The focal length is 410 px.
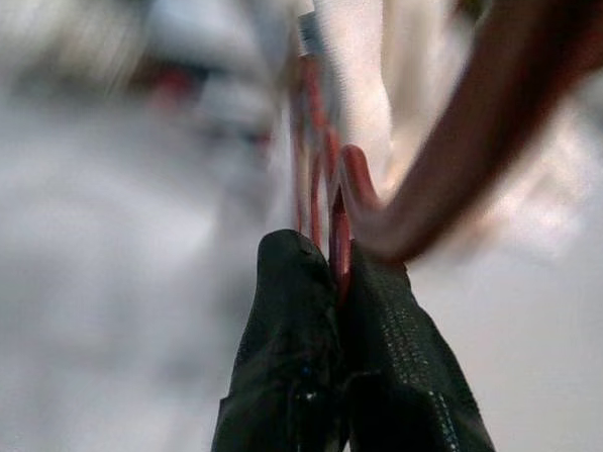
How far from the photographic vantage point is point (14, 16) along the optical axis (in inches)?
7.57

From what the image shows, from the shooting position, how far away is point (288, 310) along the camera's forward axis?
0.064m

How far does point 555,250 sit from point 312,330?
0.992ft

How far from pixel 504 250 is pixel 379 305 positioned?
9.76 inches

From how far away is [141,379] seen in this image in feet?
0.517

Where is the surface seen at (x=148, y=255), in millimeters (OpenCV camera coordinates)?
(-71, 14, 190)

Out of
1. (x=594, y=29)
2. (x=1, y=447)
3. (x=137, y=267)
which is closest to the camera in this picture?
(x=594, y=29)

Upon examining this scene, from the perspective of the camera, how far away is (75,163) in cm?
20.6

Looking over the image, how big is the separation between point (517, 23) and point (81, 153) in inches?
8.27

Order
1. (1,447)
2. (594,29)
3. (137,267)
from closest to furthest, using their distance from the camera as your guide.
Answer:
(594,29) < (1,447) < (137,267)

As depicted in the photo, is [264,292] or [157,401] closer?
[264,292]

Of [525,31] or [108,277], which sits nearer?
[525,31]

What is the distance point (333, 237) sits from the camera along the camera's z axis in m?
0.090

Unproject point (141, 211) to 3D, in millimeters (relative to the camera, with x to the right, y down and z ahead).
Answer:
(-79, -7, 202)

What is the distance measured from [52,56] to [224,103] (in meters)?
0.102

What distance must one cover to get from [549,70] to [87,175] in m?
0.203

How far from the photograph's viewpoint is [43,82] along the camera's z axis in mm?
230

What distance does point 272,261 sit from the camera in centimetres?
7.7

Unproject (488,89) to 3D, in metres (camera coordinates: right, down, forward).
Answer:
(0.033, -0.024, 0.072)

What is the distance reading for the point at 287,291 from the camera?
2.66 inches

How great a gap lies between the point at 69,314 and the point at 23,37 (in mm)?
146

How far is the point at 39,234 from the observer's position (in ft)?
0.583

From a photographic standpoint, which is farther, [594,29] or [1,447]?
[1,447]
